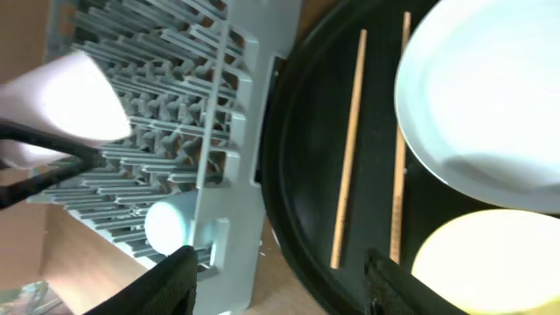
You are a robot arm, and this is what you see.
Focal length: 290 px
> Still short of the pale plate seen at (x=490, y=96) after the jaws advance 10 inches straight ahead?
no
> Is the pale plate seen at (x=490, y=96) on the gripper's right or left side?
right
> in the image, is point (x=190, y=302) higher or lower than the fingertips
lower
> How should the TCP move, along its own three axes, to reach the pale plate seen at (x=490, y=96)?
right: 6.7 inches, up: 0.9 inches, forward: 6.1 inches
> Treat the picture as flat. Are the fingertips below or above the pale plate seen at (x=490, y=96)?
below
